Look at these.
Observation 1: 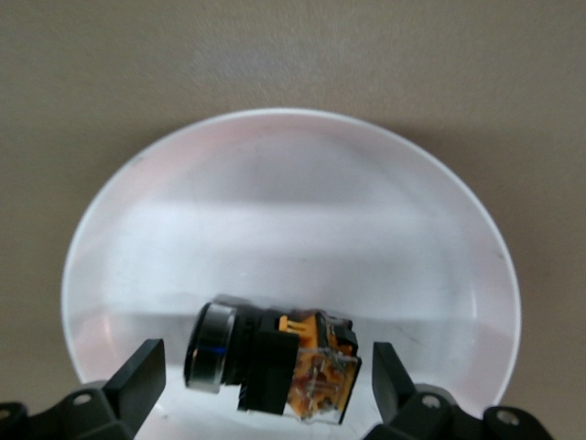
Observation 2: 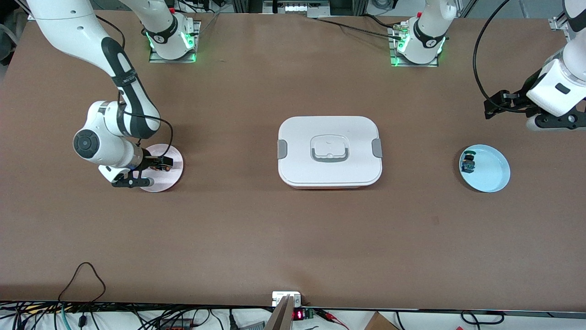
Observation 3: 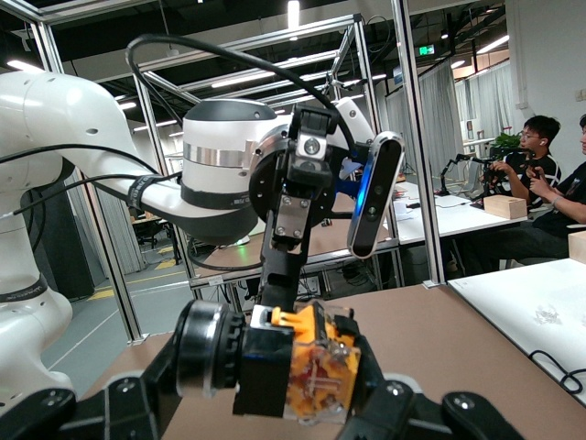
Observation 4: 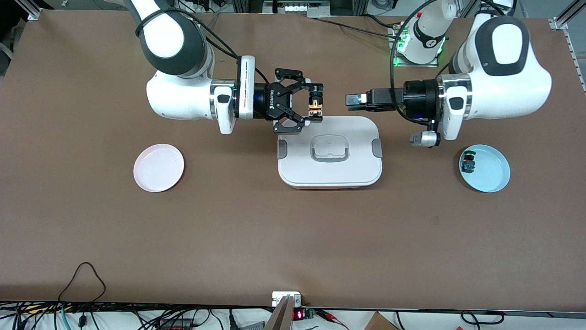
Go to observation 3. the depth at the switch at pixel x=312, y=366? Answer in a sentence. Along the camera's viewing axis, the switch at pixel x=312, y=366 is 13 cm out.
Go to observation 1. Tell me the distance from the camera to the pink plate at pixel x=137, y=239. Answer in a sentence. The camera sees the pink plate at pixel x=137, y=239 at a depth of 15 cm.
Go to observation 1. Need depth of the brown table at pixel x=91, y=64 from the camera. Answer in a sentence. The brown table at pixel x=91, y=64 sits 14 cm from the camera.
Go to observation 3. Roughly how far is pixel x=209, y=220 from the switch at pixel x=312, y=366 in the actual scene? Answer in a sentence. distance from pixel x=209, y=220 to the switch at pixel x=312, y=366 is roughly 26 cm
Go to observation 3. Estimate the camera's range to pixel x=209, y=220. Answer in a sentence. Along the camera's viewing axis, pixel x=209, y=220 is 36 cm out.
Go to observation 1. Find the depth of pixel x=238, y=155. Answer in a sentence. The distance between the camera and pixel x=238, y=155 comes out to 14 cm.
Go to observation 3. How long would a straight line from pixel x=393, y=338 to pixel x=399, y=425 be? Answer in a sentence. Taking depth into account, pixel x=393, y=338 and pixel x=399, y=425 are 99 cm apart.
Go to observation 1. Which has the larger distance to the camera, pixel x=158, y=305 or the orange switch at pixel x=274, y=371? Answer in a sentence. For pixel x=158, y=305 versus the orange switch at pixel x=274, y=371, the deeper object is pixel x=158, y=305.
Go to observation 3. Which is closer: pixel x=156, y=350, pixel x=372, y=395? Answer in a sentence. Of pixel x=156, y=350 and pixel x=372, y=395, the lower depth value goes to pixel x=372, y=395.
